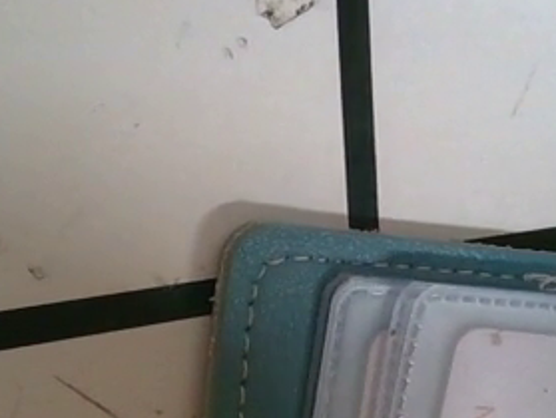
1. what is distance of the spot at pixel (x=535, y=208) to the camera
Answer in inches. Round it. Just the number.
4
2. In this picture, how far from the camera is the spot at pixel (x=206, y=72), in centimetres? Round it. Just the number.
8
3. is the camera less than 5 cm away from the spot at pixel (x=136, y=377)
No.
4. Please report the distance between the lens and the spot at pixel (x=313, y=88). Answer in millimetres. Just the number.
89
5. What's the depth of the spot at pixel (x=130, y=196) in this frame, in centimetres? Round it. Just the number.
8
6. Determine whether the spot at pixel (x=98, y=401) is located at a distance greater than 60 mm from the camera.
Yes.
